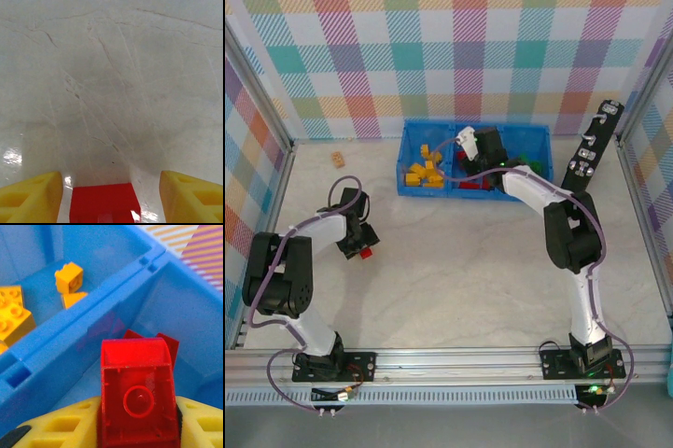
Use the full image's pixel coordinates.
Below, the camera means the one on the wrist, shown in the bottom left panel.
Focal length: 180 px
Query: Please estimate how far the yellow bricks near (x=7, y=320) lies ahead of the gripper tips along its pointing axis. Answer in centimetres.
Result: 6.8 cm
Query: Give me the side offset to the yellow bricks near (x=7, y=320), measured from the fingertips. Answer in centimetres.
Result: left 10.5 cm
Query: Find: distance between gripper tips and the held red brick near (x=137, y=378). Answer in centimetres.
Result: 1.9 cm
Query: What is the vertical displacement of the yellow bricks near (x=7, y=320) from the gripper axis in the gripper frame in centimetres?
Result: up 2.0 cm
